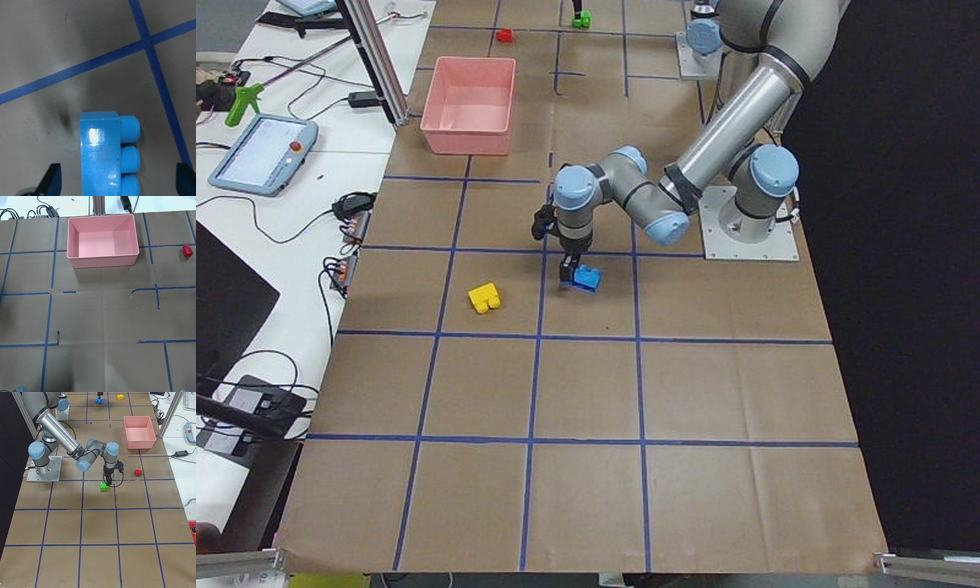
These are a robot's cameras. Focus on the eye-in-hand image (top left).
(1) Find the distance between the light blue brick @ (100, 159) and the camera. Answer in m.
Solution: The depth is 0.17 m.
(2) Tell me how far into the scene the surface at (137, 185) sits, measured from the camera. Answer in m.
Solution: That's 0.18 m.
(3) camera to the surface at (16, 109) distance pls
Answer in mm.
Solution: It's about 200 mm away.
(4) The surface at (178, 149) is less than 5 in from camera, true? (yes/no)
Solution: no
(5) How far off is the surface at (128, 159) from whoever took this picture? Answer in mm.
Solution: It's about 178 mm away.
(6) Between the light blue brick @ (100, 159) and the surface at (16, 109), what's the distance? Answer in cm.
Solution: Estimated: 10 cm.
